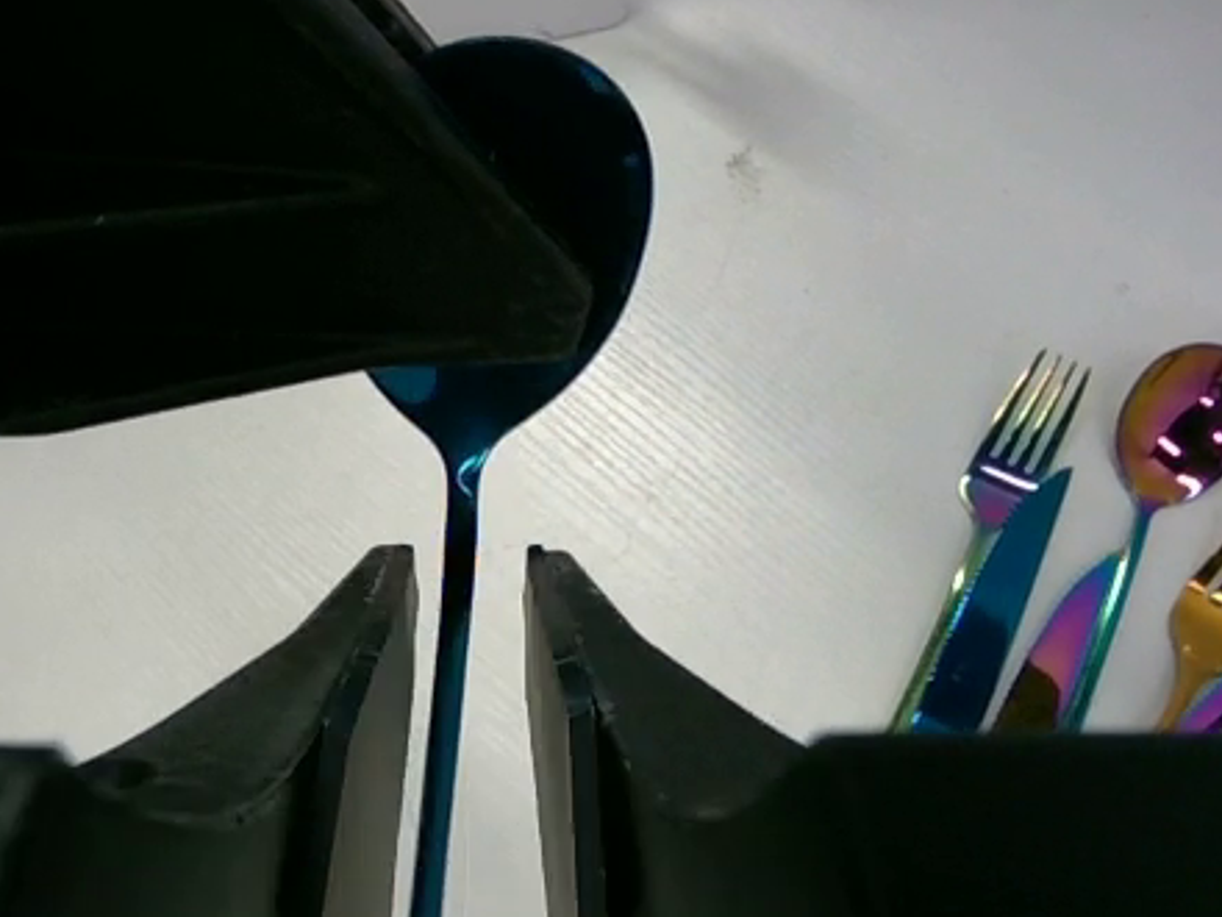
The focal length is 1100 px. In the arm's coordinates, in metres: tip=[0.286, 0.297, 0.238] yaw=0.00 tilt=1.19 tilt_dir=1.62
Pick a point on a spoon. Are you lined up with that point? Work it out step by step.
Spoon: pixel (559, 129)
Going straight down, the gripper lands at: (564, 707)
Error right in the picture ≈ 0.016 m
Error up in the picture ≈ 0.044 m
Picture right, in the arm's axes = (cos(yaw), sin(yaw)) = (cos(0.00), sin(0.00)) = (1.000, 0.000)
Picture up, in the arm's axes = (-sin(yaw), cos(yaw)) = (0.000, 1.000)
Move = error right × picture right + error up × picture up = 0.016 × (1.000, 0.000) + 0.044 × (0.000, 1.000) = (0.016, 0.044) m
Goal = tip + move = (0.286, 0.297) + (0.016, 0.044) = (0.302, 0.341) m
Distance to move = √(0.016² + 0.044²) = 0.047 m
Lined up (within 0.02 m)? 0.047 ≥ 0.02, so no
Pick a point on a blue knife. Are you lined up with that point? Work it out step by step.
Blue knife: pixel (978, 643)
Going straight down, the gripper lands at: (564, 707)
Error right in the picture ≈ 0.135 m
Error up in the picture ≈ 0.018 m
Picture right, in the arm's axes = (cos(yaw), sin(yaw)) = (cos(0.00), sin(0.00)) = (1.000, 0.000)
Picture up, in the arm's axes = (-sin(yaw), cos(yaw)) = (0.000, 1.000)
Move = error right × picture right + error up × picture up = 0.135 × (1.000, 0.000) + 0.018 × (0.000, 1.000) = (0.135, 0.018) m
Goal = tip + move = (0.286, 0.297) + (0.135, 0.018) = (0.421, 0.315) m
Distance to move = √(0.135² + 0.018²) = 0.136 m
Lined up (within 0.02 m)? 0.136 ≥ 0.02, so no
